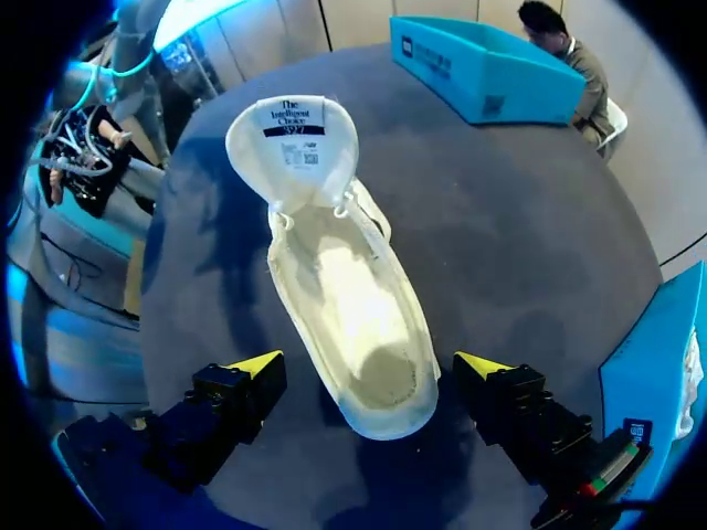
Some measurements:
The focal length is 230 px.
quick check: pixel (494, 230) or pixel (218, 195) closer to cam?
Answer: pixel (494, 230)
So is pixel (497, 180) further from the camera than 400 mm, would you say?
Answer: No
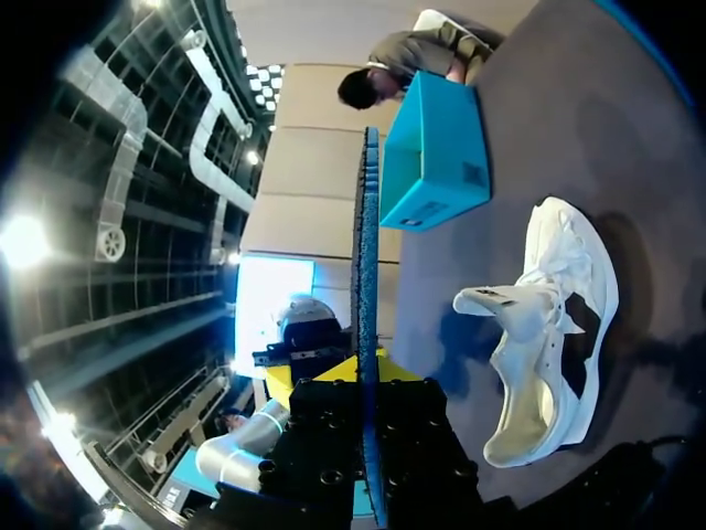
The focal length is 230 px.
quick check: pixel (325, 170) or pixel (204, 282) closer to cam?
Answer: pixel (325, 170)
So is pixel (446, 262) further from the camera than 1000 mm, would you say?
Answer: No
